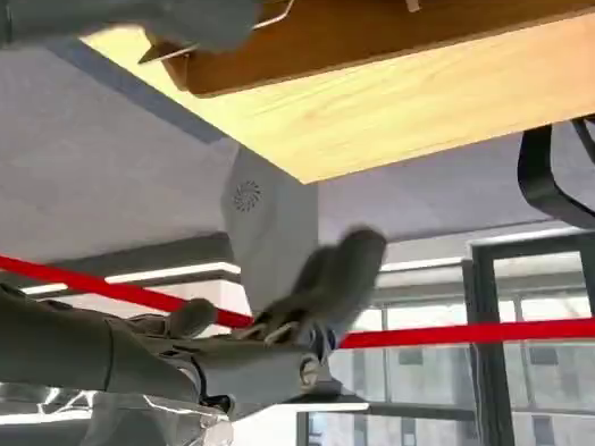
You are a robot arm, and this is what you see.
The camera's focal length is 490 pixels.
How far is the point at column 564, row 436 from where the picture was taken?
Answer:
112.7 inches
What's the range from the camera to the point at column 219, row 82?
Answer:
8.2 inches
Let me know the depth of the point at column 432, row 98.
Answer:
17.9 inches
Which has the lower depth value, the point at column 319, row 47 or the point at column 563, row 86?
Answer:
the point at column 319, row 47
